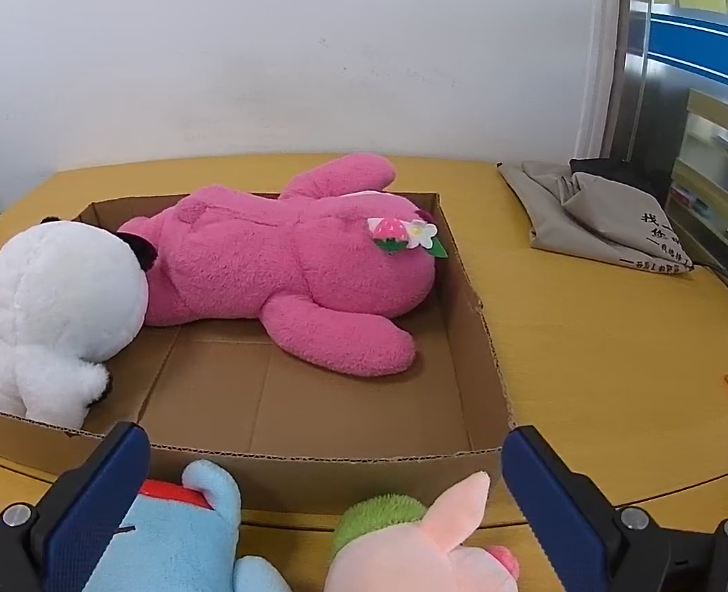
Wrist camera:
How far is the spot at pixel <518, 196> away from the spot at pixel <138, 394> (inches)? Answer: 25.5 inches
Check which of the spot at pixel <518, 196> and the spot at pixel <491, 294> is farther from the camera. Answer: The spot at pixel <518, 196>
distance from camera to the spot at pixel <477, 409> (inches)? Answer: 12.0 inches
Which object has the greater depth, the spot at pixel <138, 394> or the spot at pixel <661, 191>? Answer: The spot at pixel <661, 191>
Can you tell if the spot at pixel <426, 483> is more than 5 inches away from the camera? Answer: Yes
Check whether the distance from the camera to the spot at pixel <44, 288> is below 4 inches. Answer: No
